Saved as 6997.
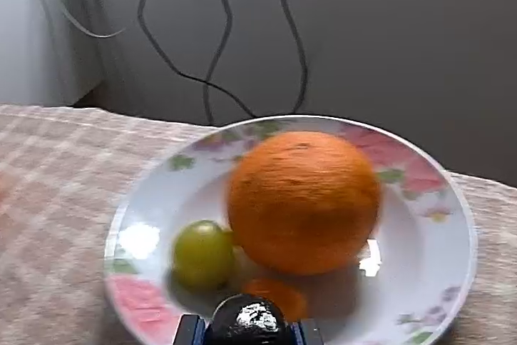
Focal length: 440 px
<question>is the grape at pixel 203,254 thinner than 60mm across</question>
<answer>yes</answer>
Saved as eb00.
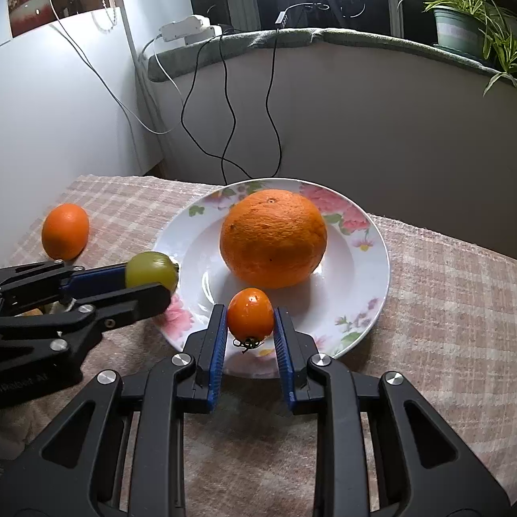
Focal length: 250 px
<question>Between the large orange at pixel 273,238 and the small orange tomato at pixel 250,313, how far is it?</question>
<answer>about 47mm</answer>
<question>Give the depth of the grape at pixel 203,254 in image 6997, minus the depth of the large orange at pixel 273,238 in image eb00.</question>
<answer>61mm</answer>
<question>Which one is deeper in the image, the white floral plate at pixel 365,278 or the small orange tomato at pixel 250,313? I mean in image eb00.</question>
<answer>the white floral plate</answer>
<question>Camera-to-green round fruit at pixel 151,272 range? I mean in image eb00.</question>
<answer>about 131mm</answer>
